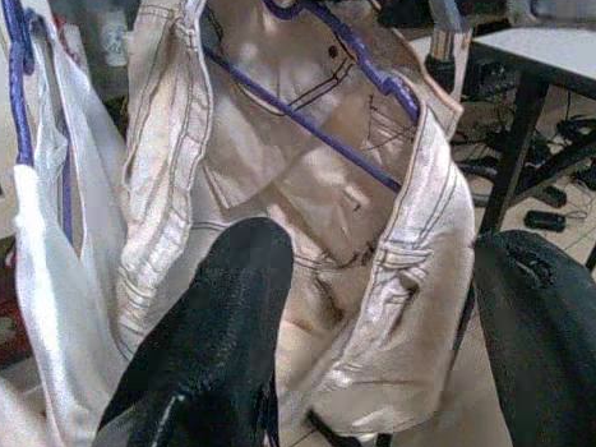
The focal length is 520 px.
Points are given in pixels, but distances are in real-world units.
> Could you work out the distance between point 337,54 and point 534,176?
22 inches
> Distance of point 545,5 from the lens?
8 inches
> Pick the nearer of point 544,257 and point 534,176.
point 544,257
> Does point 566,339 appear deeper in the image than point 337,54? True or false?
false
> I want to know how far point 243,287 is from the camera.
3 inches
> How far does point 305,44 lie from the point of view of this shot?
12 inches
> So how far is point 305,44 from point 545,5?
6 inches
